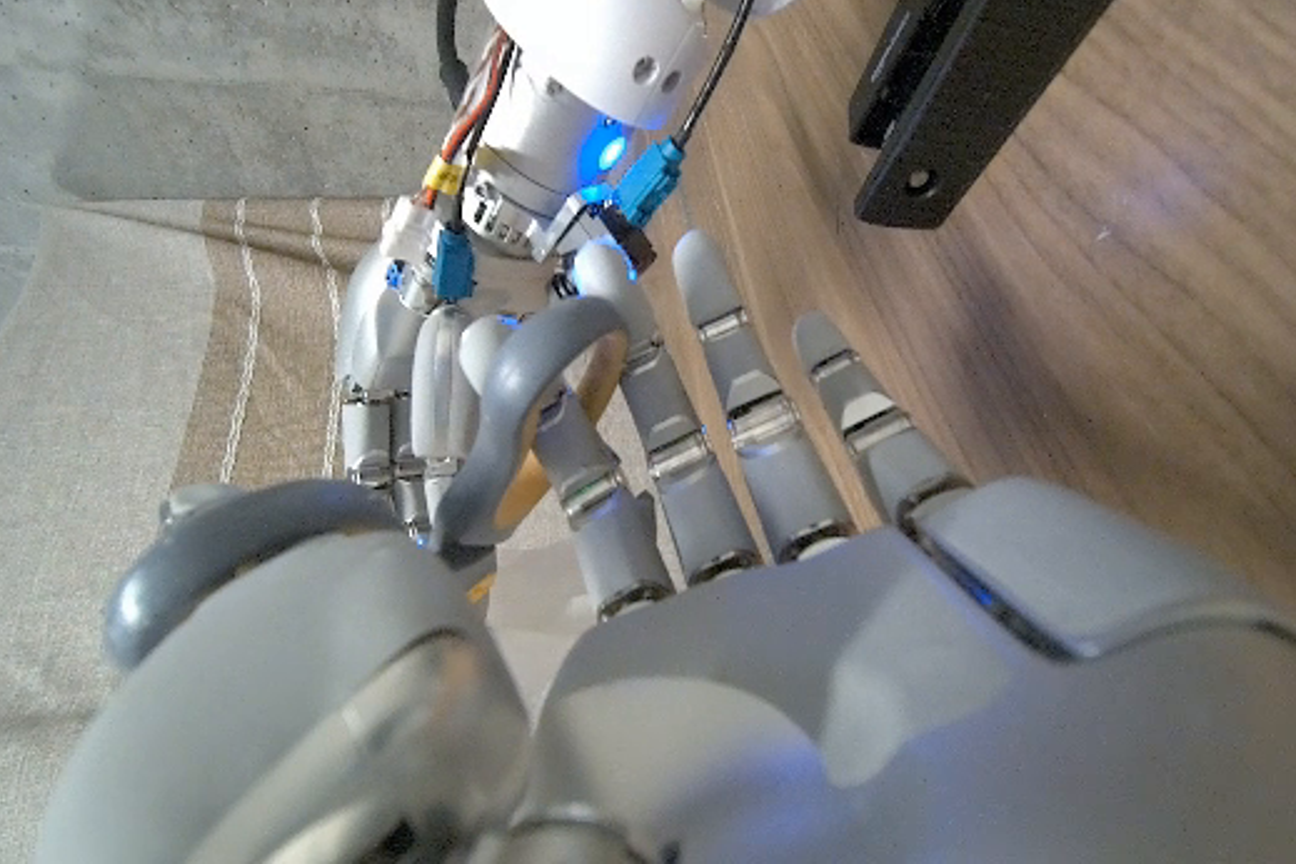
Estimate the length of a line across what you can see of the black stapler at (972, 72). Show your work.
Physical span ≈ 5.6 cm
Endpoints: (894, 12), (1027, 114)
Apparent span = sqrt((1027 - 894)^2 + (114 - 12)^2) = 168 px
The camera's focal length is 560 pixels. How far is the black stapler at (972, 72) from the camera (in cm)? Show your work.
Depth = focal length * physical span / apparent span = 560 * 5.6 / 168 = 18.7 cm
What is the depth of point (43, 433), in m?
0.633
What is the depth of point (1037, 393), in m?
0.183
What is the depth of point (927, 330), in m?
0.234
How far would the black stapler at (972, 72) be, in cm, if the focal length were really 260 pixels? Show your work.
Depth = focal length * physical span / apparent span = 260 * 5.6 / 168 = 8.7 cm
